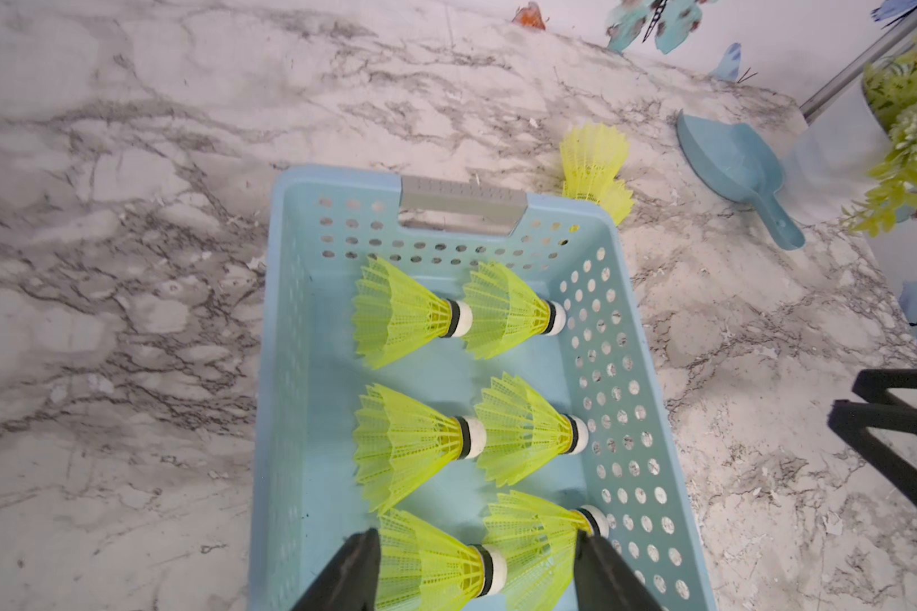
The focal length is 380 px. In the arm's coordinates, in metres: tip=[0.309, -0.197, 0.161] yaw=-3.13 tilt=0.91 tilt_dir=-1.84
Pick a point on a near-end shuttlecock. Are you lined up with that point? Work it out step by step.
Near-end shuttlecock: pixel (531, 433)
Going straight down, the gripper lands at: (397, 526)
Offset right in the image: about 0.074 m
Offset up in the image: about 0.046 m
Image right, in the arm's axes = (cos(yaw), sin(yaw)) = (cos(-3.13), sin(-3.13)) = (-1.000, -0.012)
Image up, in the arm's axes = (-sin(yaw), cos(yaw)) = (0.012, -1.000)
Move = offset right * image right + offset up * image up = 0.074 * (-1.000, -0.012) + 0.046 * (0.012, -1.000) = (-0.073, -0.047) m
New position = tip + move = (0.309, -0.197) + (-0.073, -0.047) = (0.236, -0.244) m
Length of the move = sqrt((-0.073)^2 + (-0.047)^2) = 0.087 m
Lined up (within 0.02 m)? 0.087 >= 0.02, so no
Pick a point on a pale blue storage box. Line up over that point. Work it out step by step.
Pale blue storage box: pixel (335, 223)
Going straight down, the gripper lands at: (397, 526)
Offset right in the image: about -0.052 m
Offset up in the image: about 0.154 m
Image right, in the arm's axes = (cos(yaw), sin(yaw)) = (cos(-3.13), sin(-3.13)) = (-1.000, -0.012)
Image up, in the arm's axes = (-sin(yaw), cos(yaw)) = (0.012, -1.000)
Move = offset right * image right + offset up * image up = -0.052 * (-1.000, -0.012) + 0.154 * (0.012, -1.000) = (0.054, -0.153) m
New position = tip + move = (0.309, -0.197) + (0.054, -0.153) = (0.363, -0.350) m
Length of the move = sqrt(0.054^2 + (-0.153)^2) = 0.162 m
Already lined up (within 0.02 m)? 0.162 >= 0.02, so no
